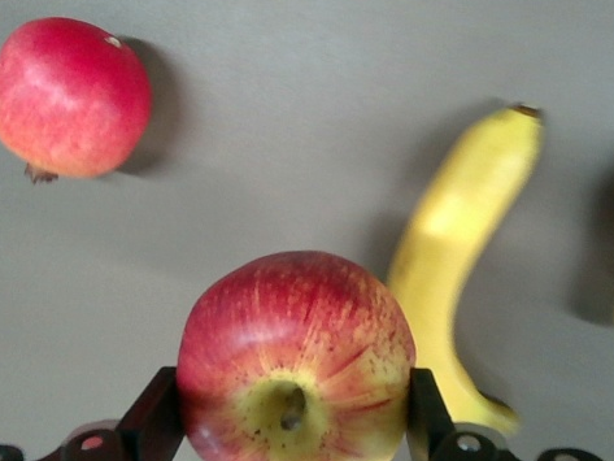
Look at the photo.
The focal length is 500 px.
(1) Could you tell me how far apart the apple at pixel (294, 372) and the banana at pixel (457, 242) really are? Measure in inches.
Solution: 5.7
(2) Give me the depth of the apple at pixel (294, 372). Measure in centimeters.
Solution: 13.1
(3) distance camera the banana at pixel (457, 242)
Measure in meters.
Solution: 0.248
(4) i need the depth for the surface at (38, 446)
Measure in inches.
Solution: 15.1
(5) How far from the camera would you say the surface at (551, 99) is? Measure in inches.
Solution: 10.1
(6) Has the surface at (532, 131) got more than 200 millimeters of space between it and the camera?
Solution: Yes.
